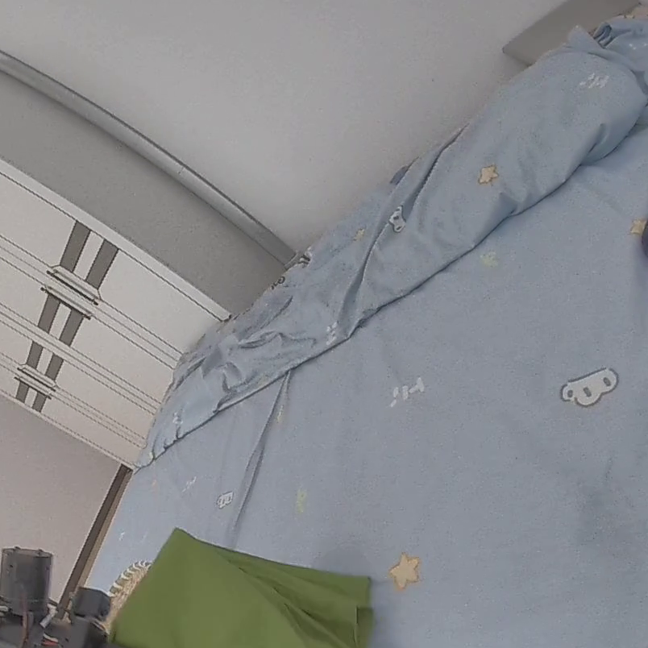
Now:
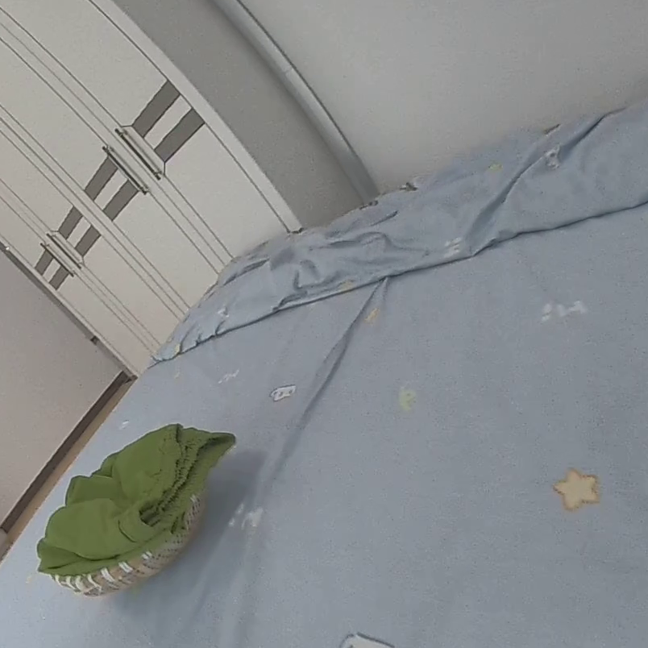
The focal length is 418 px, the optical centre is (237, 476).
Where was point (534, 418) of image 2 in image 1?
[381, 508]
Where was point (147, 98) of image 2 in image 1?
[65, 239]
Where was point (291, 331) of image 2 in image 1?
[228, 435]
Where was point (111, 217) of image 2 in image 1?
[68, 343]
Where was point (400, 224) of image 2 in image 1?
[289, 319]
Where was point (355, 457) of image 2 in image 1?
[270, 559]
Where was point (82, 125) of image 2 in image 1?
[17, 272]
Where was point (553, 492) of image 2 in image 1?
[389, 575]
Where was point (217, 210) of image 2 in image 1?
[154, 318]
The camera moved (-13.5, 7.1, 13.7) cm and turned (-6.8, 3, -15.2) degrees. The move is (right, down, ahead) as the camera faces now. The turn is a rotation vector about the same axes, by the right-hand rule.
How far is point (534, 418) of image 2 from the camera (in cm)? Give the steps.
Same point in image 1: (381, 508)
Lens distortion: too large to triangulate
Depth: about 31.9 cm
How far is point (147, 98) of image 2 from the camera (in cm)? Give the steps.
Same point in image 1: (65, 239)
Lens distortion: too large to triangulate
Depth: about 105.8 cm
